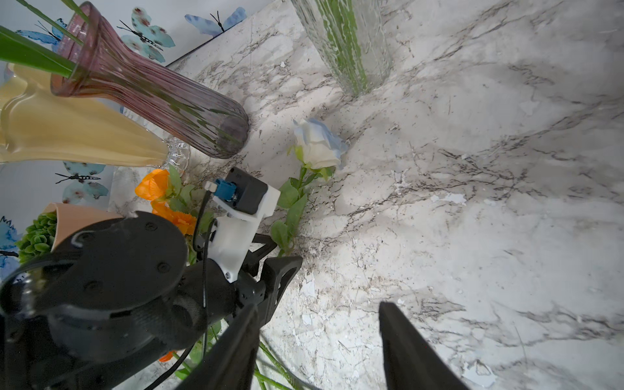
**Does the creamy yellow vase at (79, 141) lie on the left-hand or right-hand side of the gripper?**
Left

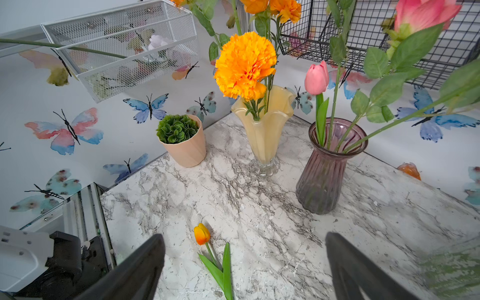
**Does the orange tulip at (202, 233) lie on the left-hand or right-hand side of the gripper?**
Left

